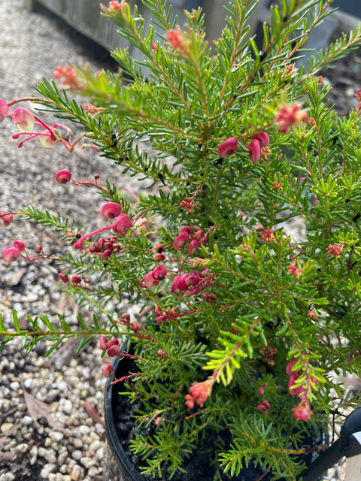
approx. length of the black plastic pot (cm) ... 19.5
